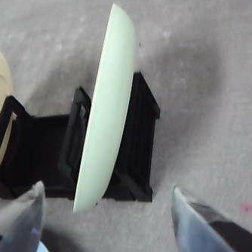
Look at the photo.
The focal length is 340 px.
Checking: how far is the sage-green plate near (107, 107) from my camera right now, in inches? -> around 9.4 in
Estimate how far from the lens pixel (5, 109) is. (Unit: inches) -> around 16.2 in
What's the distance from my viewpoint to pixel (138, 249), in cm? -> around 34.3 cm
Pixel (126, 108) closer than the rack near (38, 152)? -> yes
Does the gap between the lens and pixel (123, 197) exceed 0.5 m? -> no
